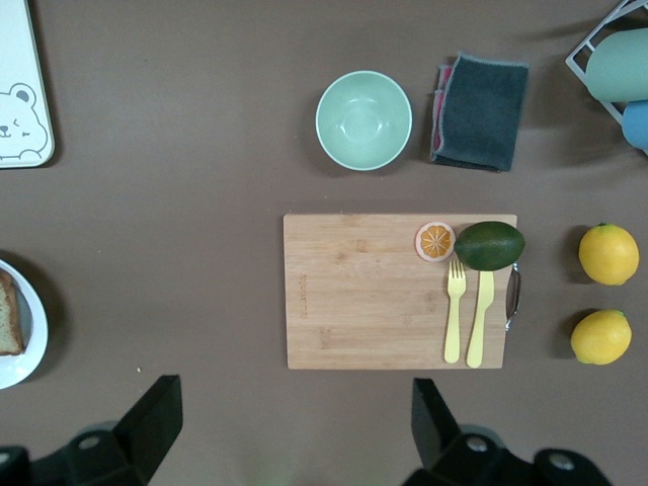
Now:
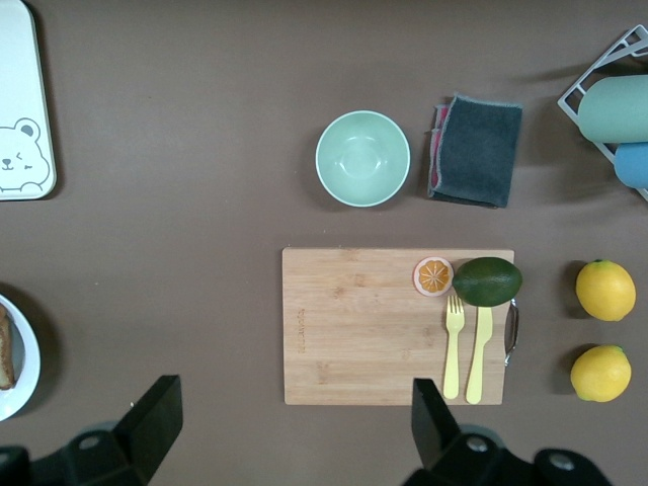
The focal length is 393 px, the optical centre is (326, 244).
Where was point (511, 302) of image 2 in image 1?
[513, 266]
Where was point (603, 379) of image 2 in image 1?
[604, 342]
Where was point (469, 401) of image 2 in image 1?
[469, 365]
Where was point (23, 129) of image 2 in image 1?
[19, 94]
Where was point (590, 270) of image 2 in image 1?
[594, 235]
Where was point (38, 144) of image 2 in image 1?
[35, 110]
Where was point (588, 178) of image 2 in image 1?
[595, 140]
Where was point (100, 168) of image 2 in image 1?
[99, 135]
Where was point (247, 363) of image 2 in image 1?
[250, 329]
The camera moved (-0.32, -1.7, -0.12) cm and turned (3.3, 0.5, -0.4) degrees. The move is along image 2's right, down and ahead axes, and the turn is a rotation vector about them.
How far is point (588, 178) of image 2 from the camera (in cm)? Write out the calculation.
Same point in image 1: (595, 140)
Lens distortion: small
Corrected for the turn = (595, 140) rotated by (-3.3, -0.5, 0.4) degrees = (587, 166)
Parallax in y = 166 - 178 = -12 px
Pixels from centre = 166 - 244 = -78 px
Depth = (focal length * move down - pixels from centre * move ahead) / parallax = (393 * (-1.7) - (-78) * (-0.12)) / (-12) = (-668.1 - 9.36) / (-12) = -677.46 / (-12) = 56.5 cm
